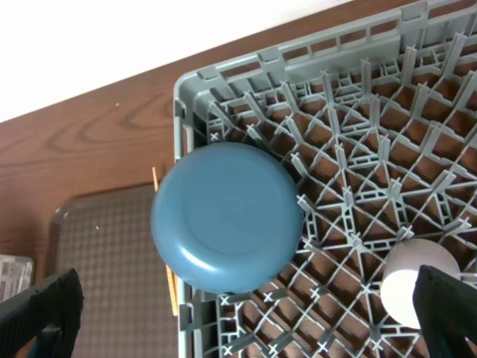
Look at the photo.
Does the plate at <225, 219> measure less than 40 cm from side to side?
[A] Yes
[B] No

[A] Yes

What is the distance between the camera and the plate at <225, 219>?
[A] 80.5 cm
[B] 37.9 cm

[B] 37.9 cm

